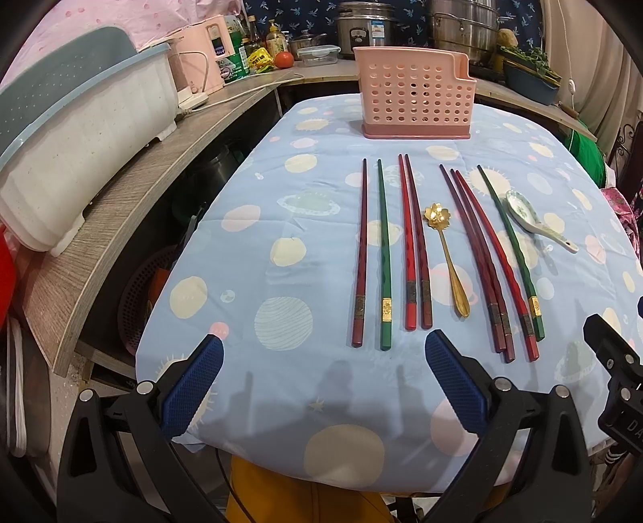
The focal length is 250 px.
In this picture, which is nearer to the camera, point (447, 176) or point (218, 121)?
point (447, 176)

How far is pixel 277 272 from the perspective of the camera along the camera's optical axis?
0.22 metres

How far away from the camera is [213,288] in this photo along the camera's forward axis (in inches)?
8.46

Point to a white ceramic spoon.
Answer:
[535, 221]

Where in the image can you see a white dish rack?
(80, 132)

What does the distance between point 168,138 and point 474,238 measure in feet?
1.56

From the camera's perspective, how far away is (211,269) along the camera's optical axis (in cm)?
22.9

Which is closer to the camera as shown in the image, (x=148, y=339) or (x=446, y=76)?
(x=148, y=339)

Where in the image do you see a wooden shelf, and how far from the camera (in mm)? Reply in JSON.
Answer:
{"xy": [132, 173], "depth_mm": 281}

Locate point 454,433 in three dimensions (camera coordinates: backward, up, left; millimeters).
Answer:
(-117, -115, -88)

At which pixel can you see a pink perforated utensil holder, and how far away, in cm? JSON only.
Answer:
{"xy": [414, 96], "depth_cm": 27.8}

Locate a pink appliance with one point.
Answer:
(201, 56)

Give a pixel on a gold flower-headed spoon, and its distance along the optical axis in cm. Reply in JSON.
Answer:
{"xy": [444, 249], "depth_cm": 20.5}

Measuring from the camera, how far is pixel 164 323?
198mm

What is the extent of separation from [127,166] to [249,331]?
37.6 cm

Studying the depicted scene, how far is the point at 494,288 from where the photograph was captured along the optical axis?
170 millimetres

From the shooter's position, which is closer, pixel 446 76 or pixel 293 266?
pixel 293 266

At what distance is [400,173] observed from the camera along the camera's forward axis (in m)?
0.28

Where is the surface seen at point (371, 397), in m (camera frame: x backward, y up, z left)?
(-0.144, -0.090, -0.033)

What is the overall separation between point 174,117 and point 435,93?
0.45 meters

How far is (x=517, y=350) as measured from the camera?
13.8 cm

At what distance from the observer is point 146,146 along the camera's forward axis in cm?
34.6

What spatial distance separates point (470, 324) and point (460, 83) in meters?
0.33
